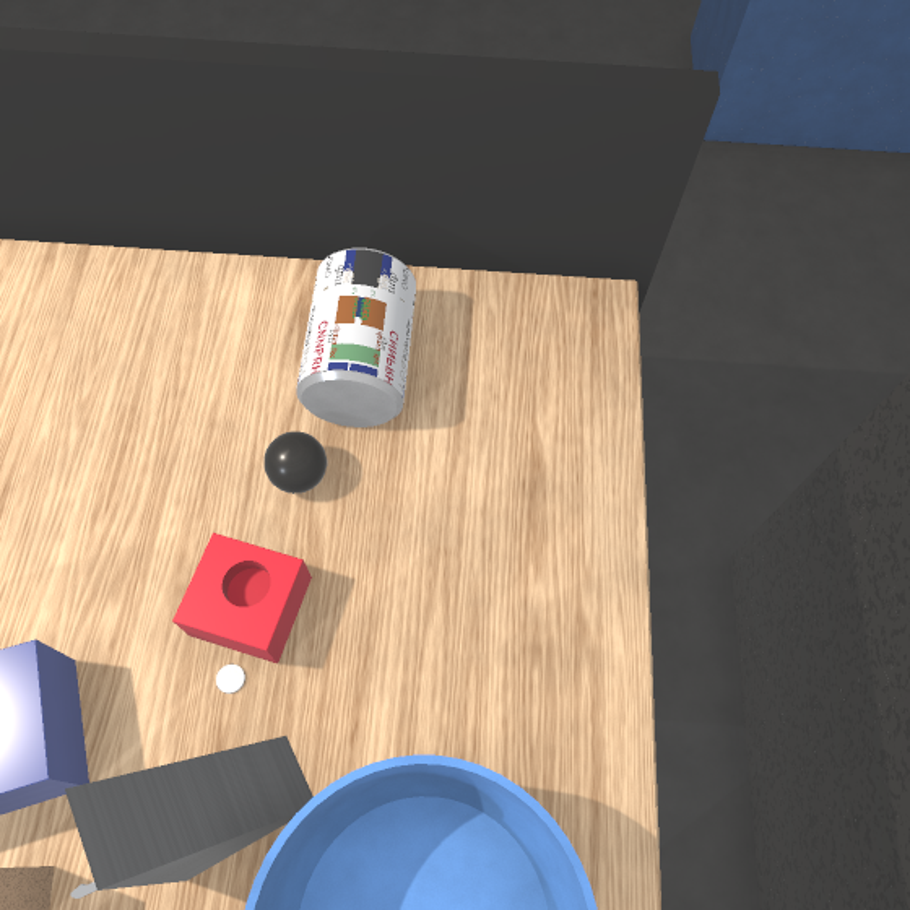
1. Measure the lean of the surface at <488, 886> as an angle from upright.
90 deg
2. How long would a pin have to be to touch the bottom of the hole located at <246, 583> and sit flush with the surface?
1.5 centimetres
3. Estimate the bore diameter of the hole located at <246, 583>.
3.0 centimetres
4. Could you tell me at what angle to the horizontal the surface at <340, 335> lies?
10 deg
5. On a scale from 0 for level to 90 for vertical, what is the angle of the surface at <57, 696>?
90 deg
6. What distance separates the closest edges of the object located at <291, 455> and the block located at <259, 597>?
4.7 centimetres
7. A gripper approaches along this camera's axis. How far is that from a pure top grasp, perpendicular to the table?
26 deg
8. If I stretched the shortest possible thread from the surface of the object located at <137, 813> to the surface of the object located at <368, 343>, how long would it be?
21.5 centimetres
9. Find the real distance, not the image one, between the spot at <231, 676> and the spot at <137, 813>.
13.6 centimetres
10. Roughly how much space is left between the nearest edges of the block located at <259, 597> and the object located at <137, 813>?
4.5 centimetres
